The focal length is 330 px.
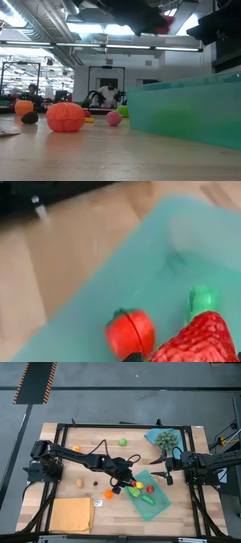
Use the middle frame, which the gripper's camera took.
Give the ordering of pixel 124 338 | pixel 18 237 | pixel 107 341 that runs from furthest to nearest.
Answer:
1. pixel 18 237
2. pixel 107 341
3. pixel 124 338

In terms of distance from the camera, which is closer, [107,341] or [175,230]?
[107,341]

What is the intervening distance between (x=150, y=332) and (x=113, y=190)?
0.255 meters

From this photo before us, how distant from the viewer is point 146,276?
341 millimetres

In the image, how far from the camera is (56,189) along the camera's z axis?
459 millimetres

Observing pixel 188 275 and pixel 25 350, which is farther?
pixel 188 275

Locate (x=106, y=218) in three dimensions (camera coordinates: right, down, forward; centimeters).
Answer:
(-1.7, -6.6, 43.2)

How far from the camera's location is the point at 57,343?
264 mm

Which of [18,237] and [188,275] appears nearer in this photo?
[188,275]

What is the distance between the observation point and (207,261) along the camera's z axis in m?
0.351

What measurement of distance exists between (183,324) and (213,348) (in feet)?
0.730

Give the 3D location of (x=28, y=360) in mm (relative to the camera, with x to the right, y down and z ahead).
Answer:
(-68, 66, 245)

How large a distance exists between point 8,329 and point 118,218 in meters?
0.188

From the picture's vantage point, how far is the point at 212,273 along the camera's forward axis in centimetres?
34.1

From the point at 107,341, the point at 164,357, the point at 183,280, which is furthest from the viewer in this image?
the point at 183,280

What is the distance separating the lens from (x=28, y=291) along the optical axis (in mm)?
373

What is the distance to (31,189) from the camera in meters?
0.446

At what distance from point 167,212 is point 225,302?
0.107 m

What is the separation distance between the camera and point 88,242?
1.337ft

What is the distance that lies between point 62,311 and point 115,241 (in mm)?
159

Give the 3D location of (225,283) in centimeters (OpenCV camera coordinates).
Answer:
(10.9, 1.3, 32.8)

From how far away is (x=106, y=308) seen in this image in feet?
0.993

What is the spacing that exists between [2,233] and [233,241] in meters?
0.292
